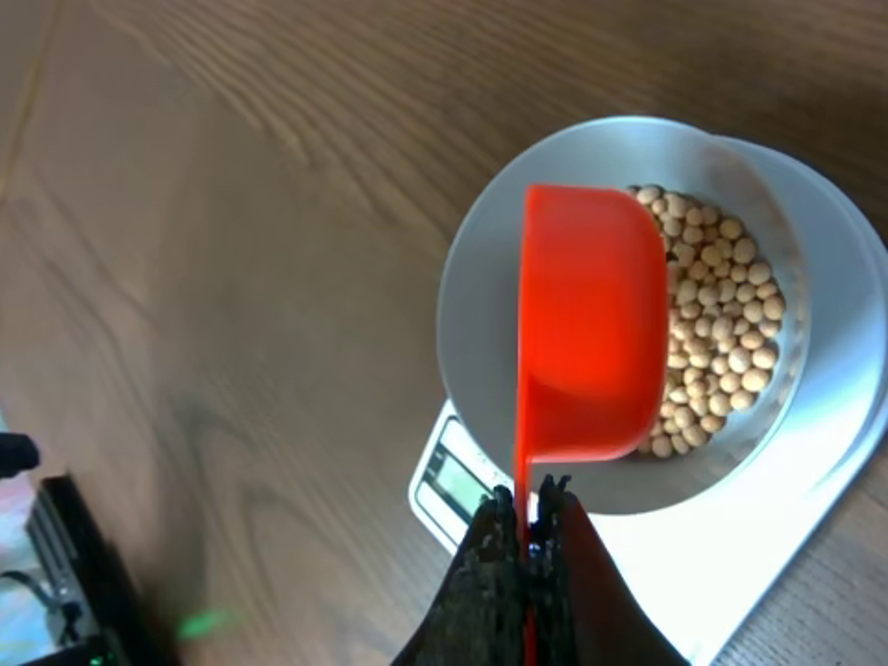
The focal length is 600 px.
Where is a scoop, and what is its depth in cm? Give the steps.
Position in the image: (594, 304)
Endpoints: (518, 365), (662, 370)
Apparent span = sqrt((662 - 518)^2 + (370 - 365)^2) = 144 px
True span: about 2.6 cm
Depth = focal length * true span / apparent span = 600 * 2.6 / 144 = 10.8 cm
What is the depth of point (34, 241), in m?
0.64
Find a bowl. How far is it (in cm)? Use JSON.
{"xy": [622, 150], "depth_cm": 18.7}
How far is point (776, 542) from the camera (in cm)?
20.4
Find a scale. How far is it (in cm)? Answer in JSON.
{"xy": [700, 574], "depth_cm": 21.7}
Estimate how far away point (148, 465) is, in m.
0.48
